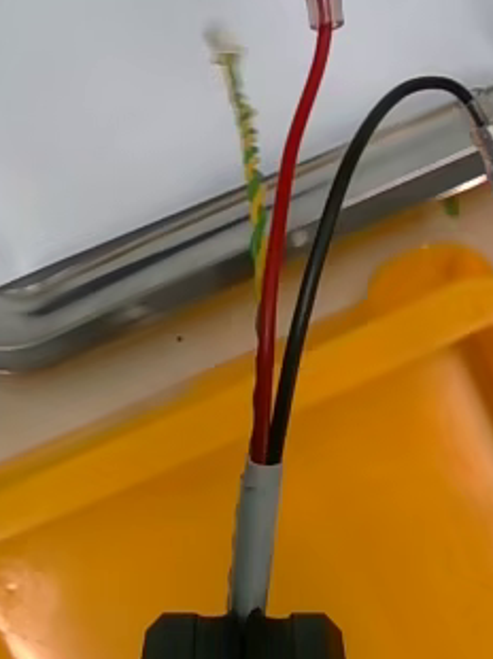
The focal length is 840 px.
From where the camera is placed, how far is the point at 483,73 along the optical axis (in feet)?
0.914

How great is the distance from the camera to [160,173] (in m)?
0.291

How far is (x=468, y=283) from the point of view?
0.239 meters

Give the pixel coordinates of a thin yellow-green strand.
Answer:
[241, 126]

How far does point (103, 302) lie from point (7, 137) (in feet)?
0.220

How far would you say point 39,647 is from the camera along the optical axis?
1.188 feet

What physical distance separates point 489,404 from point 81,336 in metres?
0.156

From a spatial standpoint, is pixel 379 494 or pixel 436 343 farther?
pixel 379 494

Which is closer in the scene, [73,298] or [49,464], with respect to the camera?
[49,464]

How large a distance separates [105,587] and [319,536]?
0.089m

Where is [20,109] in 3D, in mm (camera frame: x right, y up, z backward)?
(-78, 76, -283)

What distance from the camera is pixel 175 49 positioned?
27.6 centimetres

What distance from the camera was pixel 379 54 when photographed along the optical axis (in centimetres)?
27.8

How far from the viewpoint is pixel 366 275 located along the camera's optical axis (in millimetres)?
307

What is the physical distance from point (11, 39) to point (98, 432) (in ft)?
0.458

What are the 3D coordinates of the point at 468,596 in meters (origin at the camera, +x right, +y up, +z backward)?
(0.090, -0.108, -0.355)

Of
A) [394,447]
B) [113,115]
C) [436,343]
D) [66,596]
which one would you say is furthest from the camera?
[66,596]

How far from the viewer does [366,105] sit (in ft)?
0.931
